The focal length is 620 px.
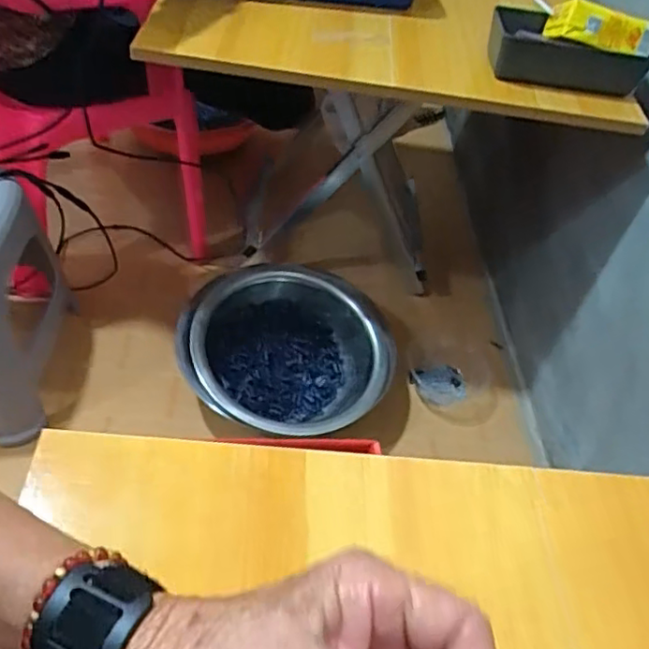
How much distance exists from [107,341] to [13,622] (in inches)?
34.94

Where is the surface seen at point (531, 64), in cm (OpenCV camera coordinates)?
(23.8, -30.2, 72.8)

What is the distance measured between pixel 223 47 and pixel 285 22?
0.097 m

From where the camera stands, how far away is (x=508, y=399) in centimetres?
107.5

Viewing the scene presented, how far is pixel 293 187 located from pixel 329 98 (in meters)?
0.169

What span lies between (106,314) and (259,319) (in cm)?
30.5

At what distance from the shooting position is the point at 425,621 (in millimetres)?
225

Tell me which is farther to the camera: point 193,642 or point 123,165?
point 123,165

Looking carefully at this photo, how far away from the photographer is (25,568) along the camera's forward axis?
23.5 centimetres

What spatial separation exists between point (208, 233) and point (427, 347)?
49.3 cm

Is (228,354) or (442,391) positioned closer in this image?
(228,354)

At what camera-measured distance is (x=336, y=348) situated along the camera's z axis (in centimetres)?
101.1

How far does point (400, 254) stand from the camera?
135.4 cm

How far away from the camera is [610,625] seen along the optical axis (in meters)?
0.341

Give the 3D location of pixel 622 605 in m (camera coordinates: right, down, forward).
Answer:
(0.161, 0.152, 0.348)

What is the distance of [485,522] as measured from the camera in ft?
1.189

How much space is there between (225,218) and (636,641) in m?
1.033

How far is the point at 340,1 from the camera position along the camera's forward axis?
842 mm

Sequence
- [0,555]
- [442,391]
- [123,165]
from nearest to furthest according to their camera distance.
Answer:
[0,555], [442,391], [123,165]

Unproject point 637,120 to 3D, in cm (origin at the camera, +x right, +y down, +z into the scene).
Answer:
(36.1, -23.7, 73.6)

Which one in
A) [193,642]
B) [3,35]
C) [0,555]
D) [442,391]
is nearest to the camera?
[193,642]

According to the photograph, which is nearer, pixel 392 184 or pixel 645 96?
pixel 645 96

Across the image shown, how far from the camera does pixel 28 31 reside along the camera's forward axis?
781mm
